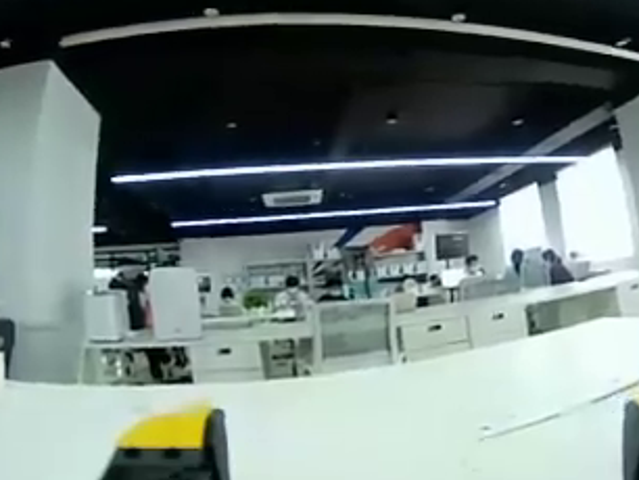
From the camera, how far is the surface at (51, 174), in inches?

99.9

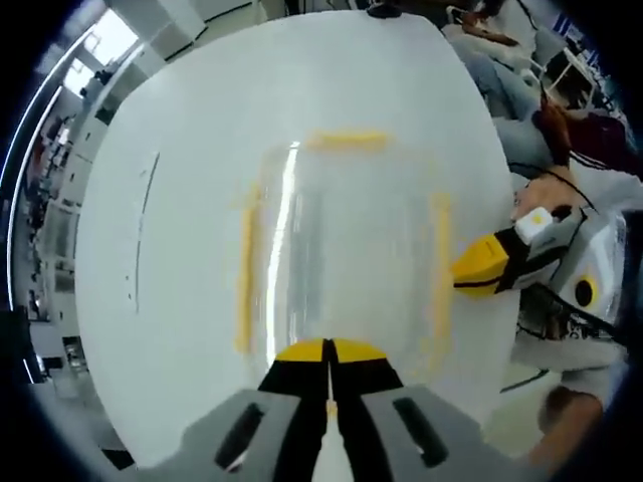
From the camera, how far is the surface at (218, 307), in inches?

8.7

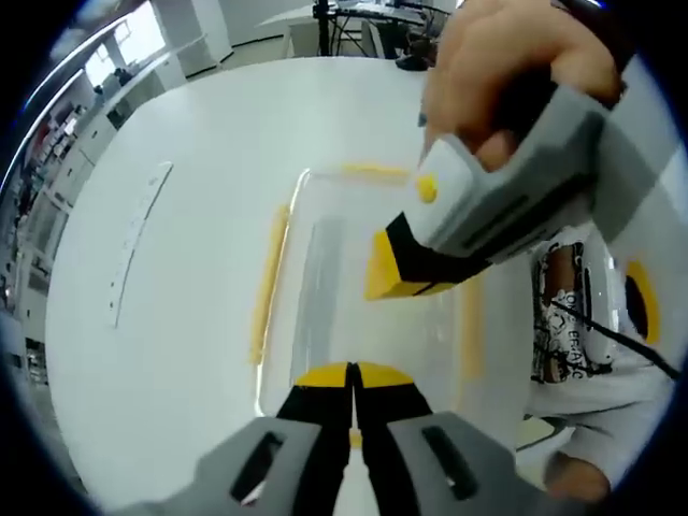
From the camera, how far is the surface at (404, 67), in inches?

16.5

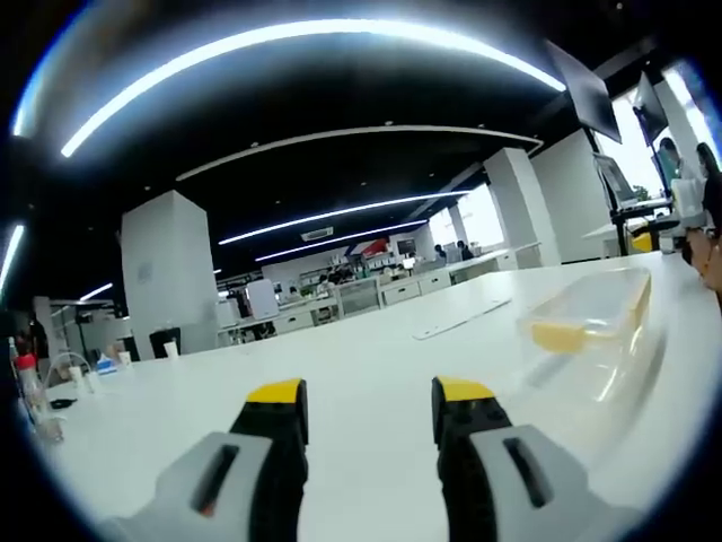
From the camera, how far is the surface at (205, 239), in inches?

114.4

